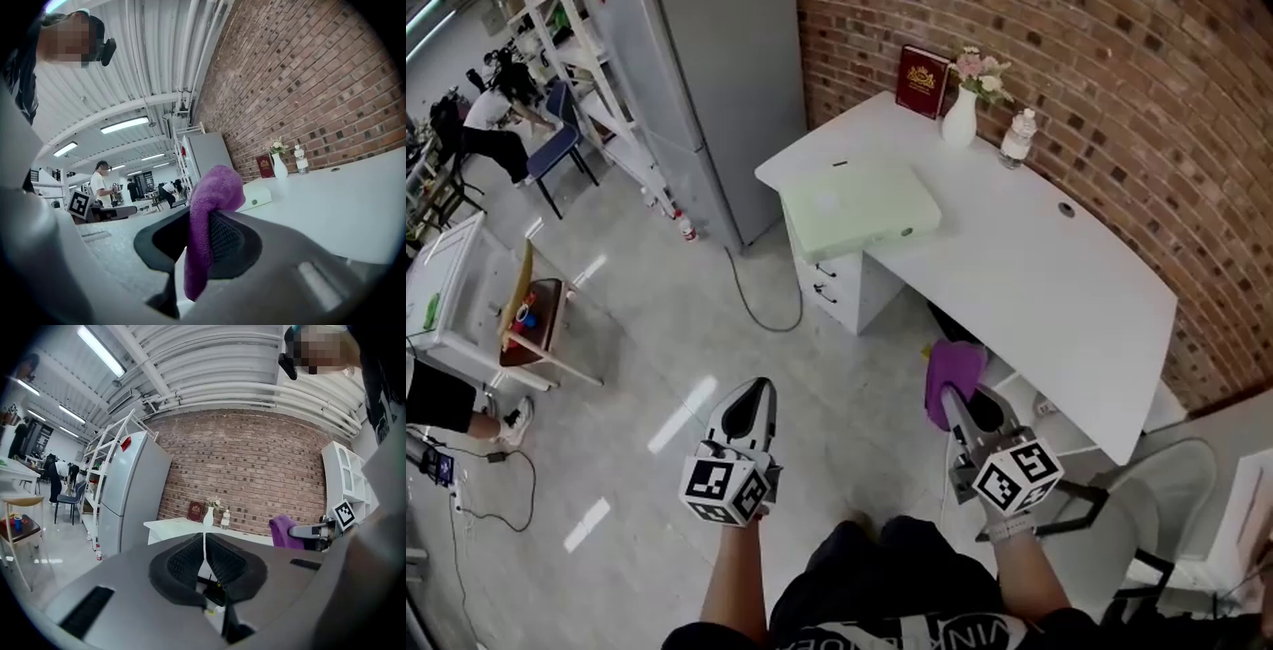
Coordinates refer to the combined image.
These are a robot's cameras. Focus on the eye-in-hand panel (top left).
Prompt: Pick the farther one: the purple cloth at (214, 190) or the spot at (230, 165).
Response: The spot at (230, 165).

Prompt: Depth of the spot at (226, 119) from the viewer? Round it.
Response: About 127cm.

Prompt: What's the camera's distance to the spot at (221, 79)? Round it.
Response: About 107cm.

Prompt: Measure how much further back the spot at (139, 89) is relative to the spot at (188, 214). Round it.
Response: About 144cm.

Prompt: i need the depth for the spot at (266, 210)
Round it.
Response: About 33cm.

